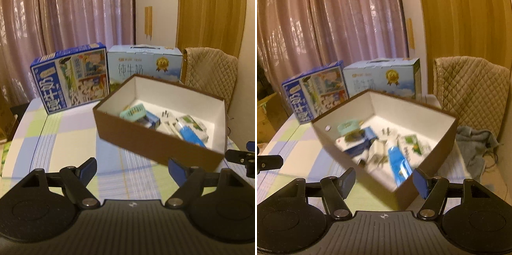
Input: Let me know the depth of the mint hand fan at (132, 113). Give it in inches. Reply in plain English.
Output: The camera's distance to the mint hand fan at (132, 113) comes out to 15.6 inches.
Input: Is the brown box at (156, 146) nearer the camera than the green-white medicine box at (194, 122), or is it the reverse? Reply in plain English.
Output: Checking the brown box at (156, 146) against the green-white medicine box at (194, 122), the one with less depth is the brown box.
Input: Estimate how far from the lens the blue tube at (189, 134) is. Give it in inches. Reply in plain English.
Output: The depth of the blue tube at (189, 134) is 15.1 inches.
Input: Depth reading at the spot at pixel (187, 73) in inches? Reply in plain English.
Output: The spot at pixel (187, 73) lies at roughly 25.0 inches from the camera.
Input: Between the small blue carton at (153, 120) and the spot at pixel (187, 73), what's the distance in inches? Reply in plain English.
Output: Between the small blue carton at (153, 120) and the spot at pixel (187, 73), the distance is 14.9 inches.
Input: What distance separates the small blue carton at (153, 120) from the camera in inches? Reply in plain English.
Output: The small blue carton at (153, 120) lies at roughly 17.2 inches from the camera.
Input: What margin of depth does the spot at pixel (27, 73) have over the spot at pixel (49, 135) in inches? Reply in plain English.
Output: The spot at pixel (27, 73) sits deeper in the scene than the spot at pixel (49, 135), by 30.1 inches.
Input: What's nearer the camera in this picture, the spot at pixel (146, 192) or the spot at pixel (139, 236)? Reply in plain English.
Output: Looking at the spot at pixel (146, 192) and the spot at pixel (139, 236), what sits nearer the lens is the spot at pixel (139, 236).
